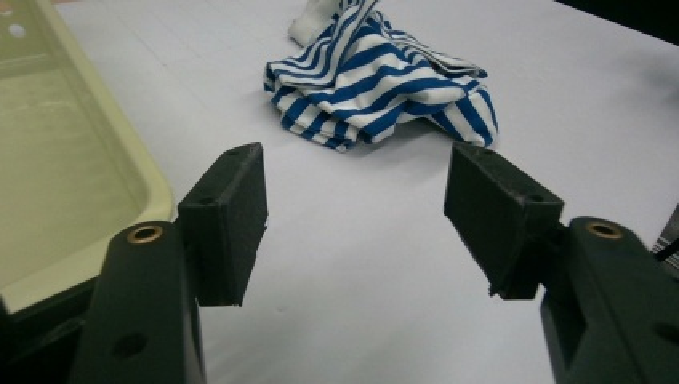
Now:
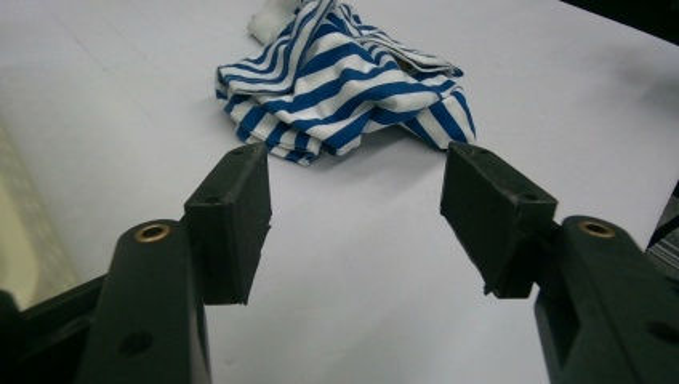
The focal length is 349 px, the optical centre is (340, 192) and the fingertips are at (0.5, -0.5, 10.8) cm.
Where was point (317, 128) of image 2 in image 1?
[356, 117]
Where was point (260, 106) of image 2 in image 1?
[304, 98]
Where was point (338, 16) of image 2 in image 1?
[375, 20]
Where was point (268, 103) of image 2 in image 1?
[311, 95]
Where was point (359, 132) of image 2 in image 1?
[393, 121]
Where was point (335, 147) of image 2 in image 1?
[371, 135]
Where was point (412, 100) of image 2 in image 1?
[441, 94]
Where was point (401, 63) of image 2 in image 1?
[431, 63]
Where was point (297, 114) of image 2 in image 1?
[337, 105]
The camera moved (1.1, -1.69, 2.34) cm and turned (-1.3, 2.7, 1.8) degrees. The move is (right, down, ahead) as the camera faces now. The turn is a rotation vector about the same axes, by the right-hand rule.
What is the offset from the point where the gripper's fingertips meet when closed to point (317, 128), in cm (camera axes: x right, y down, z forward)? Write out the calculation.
Match in image 1: (356, 117)
Lens distortion: small
With the camera's turn undone = (356, 117) rotated by (1.3, -2.7, -1.8) degrees = (337, 109)
Shift in x = 337 - 317 = 20 px
Pixels from centre = 337 - 340 = -3 px
Depth = (focal length * move right - pixels from centre * move ahead) / shift = (349 * 1.1 - (-3) * 2.34) / 20 = (383.9 - (-7.02)) / 20 = 390.92 / 20 = 19.5 cm
Right of the camera = (x - centre x) * depth / focal length = (317 - 340) * 19.5 / 349 = -1.3 cm
Down from the camera = (y - centre y) * depth / focal length = (128 - 192) * 19.5 / 349 = -3.6 cm
From the fingertips = (right, down, depth) - fingertips = (-1.3, -3.6, 19.5) - (0.5, -0.5, 10.8) = (-1.8, -3.1, 8.7) cm
Between the fingers? no
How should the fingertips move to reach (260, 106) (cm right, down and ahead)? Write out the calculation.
Match in image 1: (304, 98)
Lens distortion: small
With the camera's turn undone = (304, 98) rotated by (1.3, -2.7, -1.8) degrees = (284, 90)
Shift in x = 284 - 260 = 24 px
Pixels from centre = 284 - 340 = -56 px
Depth = (focal length * move right - pixels from centre * move ahead) / shift = (349 * 1.1 - (-56) * 2.34) / 24 = (383.9 - (-131.04)) / 24 = 514.94 / 24 = 21.5 cm
Right of the camera = (x - centre x) * depth / focal length = (260 - 340) * 21.5 / 349 = -4.9 cm
Down from the camera = (y - centre y) * depth / focal length = (106 - 192) * 21.5 / 349 = -5.3 cm
From the fingertips = (right, down, depth) - fingertips = (-4.9, -5.3, 21.5) - (0.5, -0.5, 10.8) = (-5.4, -4.8, 10.7) cm
Between the fingers? no
